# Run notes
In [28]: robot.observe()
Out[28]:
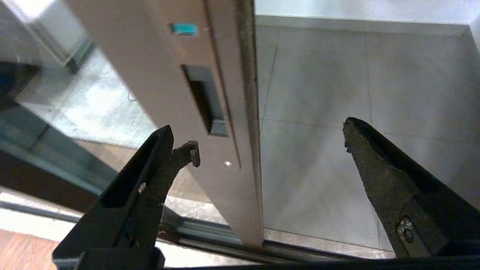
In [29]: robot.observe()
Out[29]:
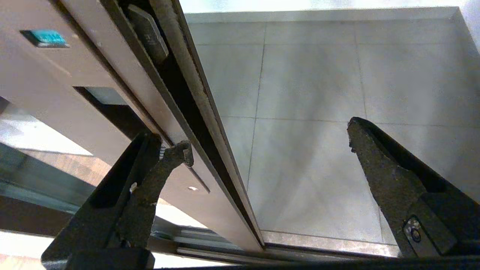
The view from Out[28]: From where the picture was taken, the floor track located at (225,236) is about 1.2 m away.
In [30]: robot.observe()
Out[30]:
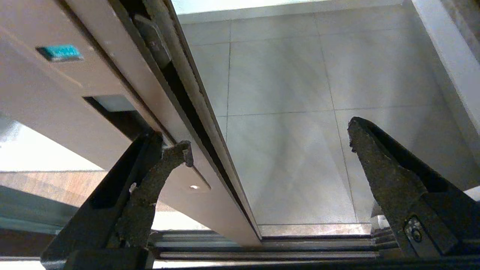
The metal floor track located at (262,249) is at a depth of 1.1 m.
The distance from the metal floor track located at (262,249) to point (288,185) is 0.3 m.
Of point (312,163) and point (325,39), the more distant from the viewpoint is point (325,39).
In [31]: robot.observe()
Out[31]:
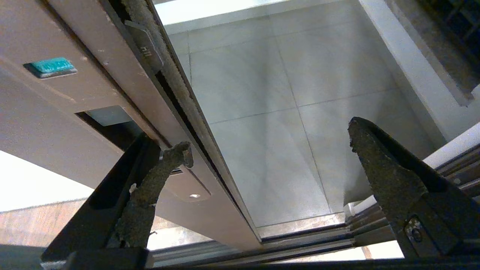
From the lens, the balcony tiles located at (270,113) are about 1.4 m away.
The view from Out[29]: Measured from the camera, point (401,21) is 1.6 m away.
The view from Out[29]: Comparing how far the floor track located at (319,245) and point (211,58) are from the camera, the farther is point (211,58).
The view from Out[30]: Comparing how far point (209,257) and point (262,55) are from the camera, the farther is point (262,55).
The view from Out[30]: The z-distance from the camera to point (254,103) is 1.5 m.
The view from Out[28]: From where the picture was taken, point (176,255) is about 1.2 m away.
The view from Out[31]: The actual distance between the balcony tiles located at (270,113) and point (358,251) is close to 0.8 m.
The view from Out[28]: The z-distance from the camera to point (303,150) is 1.4 m.
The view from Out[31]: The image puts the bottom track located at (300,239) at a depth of 1.1 m.
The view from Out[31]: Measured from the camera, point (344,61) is 1.5 m away.
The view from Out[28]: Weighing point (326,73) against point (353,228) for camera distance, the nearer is point (353,228).
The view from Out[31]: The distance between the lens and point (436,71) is 1.2 m.
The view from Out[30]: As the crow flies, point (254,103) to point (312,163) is 0.5 m.
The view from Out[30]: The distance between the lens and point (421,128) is 1.3 m.
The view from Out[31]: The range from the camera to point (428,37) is 1.2 m.
